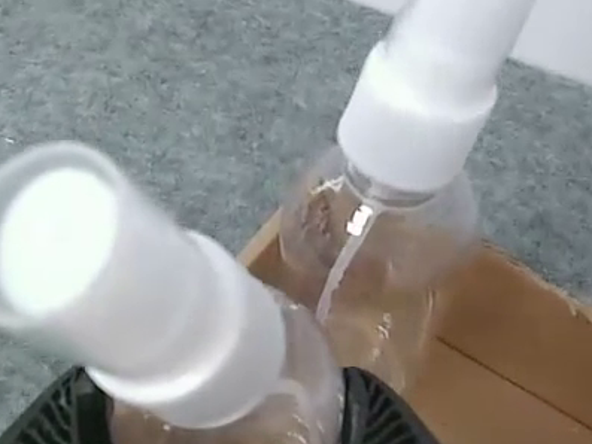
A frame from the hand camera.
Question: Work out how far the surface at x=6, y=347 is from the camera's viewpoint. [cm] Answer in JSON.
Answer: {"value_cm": 21.3}

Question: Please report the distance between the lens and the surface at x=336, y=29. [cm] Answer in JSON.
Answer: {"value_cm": 34.8}

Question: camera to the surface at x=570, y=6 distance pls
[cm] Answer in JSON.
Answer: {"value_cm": 32.9}

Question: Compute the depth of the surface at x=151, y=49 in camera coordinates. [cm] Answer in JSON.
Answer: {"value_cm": 32.8}

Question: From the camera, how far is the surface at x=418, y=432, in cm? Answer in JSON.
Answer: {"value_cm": 10.5}

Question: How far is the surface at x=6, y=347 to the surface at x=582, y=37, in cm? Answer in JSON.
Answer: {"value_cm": 29.2}

